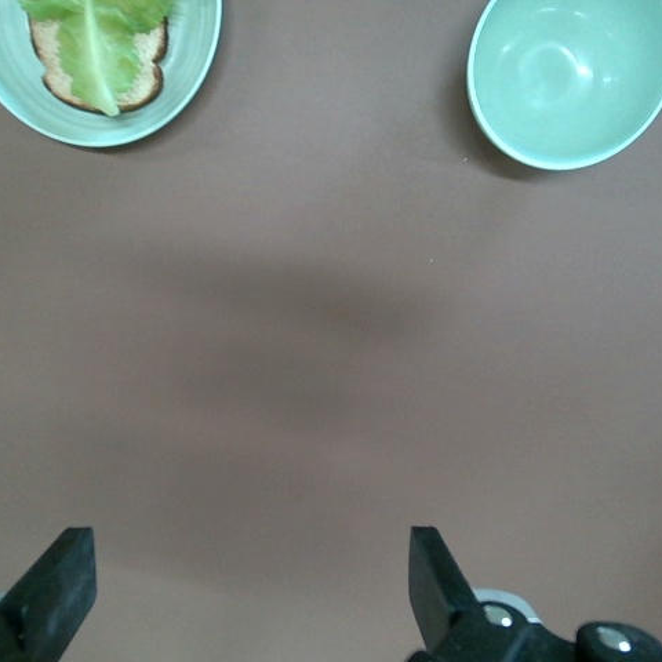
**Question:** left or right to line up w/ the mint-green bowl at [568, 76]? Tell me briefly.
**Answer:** Measured against the claw, the mint-green bowl at [568, 76] lies right.

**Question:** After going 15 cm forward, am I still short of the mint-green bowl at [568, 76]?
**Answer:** Yep.

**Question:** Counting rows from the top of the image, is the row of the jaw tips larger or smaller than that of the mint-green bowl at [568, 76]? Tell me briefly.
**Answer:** The row number is larger for the jaw tips.

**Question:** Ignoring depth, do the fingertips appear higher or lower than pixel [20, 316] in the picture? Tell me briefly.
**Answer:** In the picture, the fingertips appear lower than pixel [20, 316].

